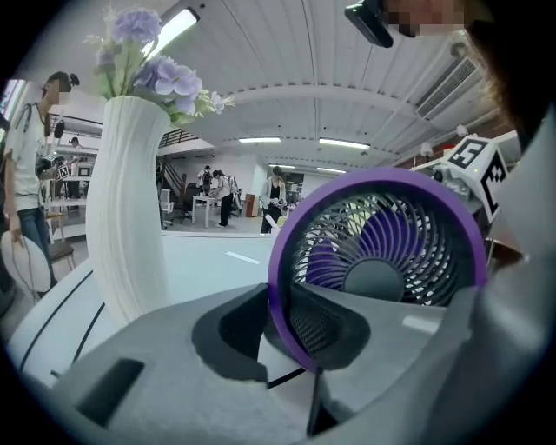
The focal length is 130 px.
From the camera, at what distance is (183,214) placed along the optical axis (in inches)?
122.89

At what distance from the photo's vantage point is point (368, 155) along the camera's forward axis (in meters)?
3.537

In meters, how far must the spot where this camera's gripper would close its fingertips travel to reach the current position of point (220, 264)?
0.221

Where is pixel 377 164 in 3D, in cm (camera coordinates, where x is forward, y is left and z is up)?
(390.5, -358.7, 195.3)

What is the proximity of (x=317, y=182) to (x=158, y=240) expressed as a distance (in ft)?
16.069

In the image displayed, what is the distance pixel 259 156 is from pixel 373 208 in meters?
5.088

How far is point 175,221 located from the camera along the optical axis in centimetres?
294.1

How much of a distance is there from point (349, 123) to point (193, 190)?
4.214 meters

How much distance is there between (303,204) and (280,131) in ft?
13.056

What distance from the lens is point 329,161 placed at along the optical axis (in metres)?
4.518

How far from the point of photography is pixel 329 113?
2188 millimetres

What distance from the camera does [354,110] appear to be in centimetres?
191.5

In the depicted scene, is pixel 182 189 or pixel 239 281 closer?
pixel 239 281

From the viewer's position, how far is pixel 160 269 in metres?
0.119

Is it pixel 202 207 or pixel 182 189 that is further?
pixel 182 189

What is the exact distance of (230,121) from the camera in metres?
2.827

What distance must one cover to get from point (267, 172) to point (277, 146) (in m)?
1.087

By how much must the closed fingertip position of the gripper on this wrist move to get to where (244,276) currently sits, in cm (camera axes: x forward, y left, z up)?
(13.7, 7.7, -6.5)

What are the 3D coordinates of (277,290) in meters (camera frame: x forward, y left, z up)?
(0.103, 0.001, -0.061)

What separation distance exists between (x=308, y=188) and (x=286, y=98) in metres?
3.051

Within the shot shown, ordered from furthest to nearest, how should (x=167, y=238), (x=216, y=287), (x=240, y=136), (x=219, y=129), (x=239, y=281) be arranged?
(x=240, y=136) → (x=219, y=129) → (x=167, y=238) → (x=239, y=281) → (x=216, y=287)

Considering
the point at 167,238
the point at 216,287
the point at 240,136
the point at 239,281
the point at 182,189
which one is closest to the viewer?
the point at 216,287

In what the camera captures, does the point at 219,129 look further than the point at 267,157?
No

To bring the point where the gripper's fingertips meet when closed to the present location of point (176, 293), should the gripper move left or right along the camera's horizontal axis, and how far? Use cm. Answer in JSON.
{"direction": "left", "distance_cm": 16.8}

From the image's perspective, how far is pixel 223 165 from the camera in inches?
176.24

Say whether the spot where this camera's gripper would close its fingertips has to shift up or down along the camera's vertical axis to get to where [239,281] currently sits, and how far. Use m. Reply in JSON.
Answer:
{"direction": "down", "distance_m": 0.066}

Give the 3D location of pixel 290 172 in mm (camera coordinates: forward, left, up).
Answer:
(4564, -432, 1656)
